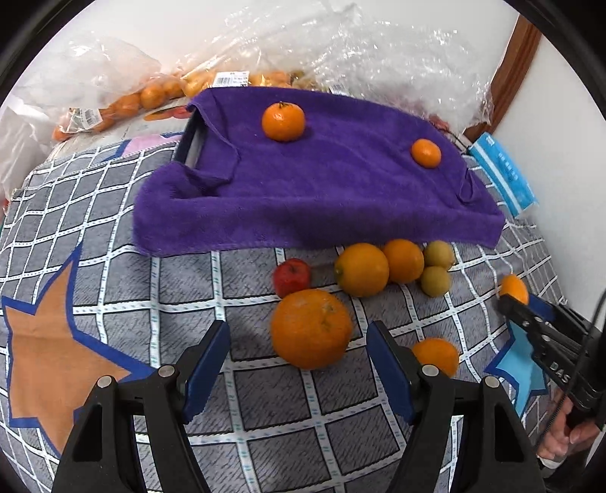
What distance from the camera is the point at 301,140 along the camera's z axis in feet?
0.71

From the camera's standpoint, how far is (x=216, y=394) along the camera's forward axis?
10.1cm

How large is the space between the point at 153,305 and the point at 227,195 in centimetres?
9.4

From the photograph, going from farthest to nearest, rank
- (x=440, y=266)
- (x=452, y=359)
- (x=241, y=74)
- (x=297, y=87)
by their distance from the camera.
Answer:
(x=297, y=87)
(x=241, y=74)
(x=440, y=266)
(x=452, y=359)

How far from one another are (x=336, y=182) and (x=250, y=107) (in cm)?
14.4

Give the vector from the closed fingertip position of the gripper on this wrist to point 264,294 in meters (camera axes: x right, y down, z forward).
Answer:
(-0.020, -0.016, 0.007)

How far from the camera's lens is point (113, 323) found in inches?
4.05

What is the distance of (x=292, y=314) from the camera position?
0.347 ft

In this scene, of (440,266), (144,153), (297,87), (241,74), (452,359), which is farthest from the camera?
(297,87)

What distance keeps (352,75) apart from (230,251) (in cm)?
30.4

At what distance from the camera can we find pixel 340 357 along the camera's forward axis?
0.11m

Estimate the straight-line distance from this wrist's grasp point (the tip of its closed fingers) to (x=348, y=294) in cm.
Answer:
3.6

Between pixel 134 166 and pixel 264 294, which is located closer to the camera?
pixel 264 294

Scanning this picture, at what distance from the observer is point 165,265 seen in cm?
13.2

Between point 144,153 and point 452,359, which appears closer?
point 452,359

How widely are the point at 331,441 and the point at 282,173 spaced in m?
0.20

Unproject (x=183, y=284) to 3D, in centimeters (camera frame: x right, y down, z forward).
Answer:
(-6.9, 1.3, 12.9)

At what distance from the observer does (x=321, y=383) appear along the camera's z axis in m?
0.12

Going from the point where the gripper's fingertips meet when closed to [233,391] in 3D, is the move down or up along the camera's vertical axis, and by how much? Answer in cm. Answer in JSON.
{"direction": "down", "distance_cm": 3.1}

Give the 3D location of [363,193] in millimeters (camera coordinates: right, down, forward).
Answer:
(57, -62, 193)

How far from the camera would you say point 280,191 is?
0.571 ft

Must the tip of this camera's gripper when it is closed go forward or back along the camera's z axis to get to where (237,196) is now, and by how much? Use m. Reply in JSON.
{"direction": "forward", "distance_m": 0.033}

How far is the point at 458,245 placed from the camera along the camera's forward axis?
192 millimetres

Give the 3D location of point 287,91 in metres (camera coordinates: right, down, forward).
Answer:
(-0.013, -0.208, 0.226)

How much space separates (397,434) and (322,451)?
0.05 metres

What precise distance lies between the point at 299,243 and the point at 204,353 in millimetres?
92

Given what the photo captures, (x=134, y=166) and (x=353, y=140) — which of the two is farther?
(x=353, y=140)
